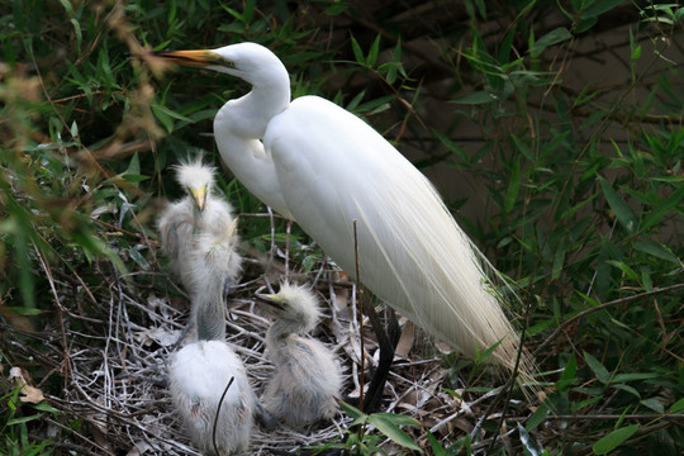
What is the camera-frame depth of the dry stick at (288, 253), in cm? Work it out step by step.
Edges: (289, 220), (286, 279)
Real size across the view ≈ 9.4 cm
Apparent size = √((289 − 286)² + (279 − 220)²) = 59 px
Focal length ≈ 6430 px
Distance from the camera = focal length × real size ÷ apparent size = 6430 × 9.4 ÷ 59 = 1024.4 cm
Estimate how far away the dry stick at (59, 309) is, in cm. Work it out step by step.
Edges: (35, 243), (66, 388)
Real size across the view ≈ 22.5 cm
Apparent size = √((66 − 35)² + (388 − 243)²) = 148 px
Distance from the camera = focal length × real size ÷ apparent size = 6430 × 22.5 ÷ 148 = 977.5 cm
